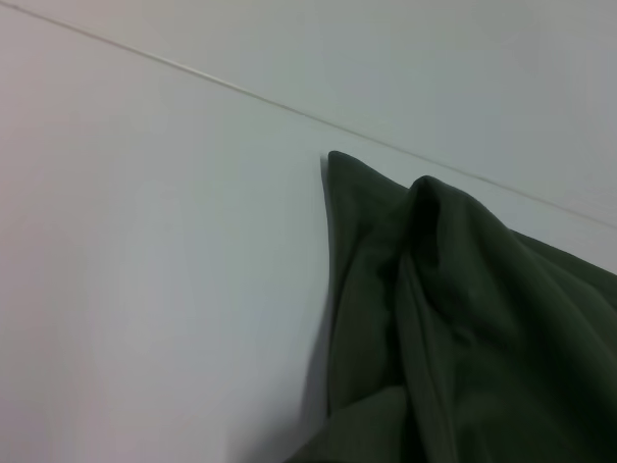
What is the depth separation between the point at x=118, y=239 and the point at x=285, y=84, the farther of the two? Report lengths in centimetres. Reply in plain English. About 11.8 cm further away.
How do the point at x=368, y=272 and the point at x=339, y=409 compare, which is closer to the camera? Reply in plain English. It's the point at x=339, y=409.
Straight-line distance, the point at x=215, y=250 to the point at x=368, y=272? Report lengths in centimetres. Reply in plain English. 7.6 cm or so.
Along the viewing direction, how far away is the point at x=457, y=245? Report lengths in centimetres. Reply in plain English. Close to 31.2 cm.
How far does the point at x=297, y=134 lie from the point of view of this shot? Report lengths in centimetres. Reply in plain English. About 33.4 cm.
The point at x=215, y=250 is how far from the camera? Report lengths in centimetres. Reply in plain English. Roughly 25.8 cm.
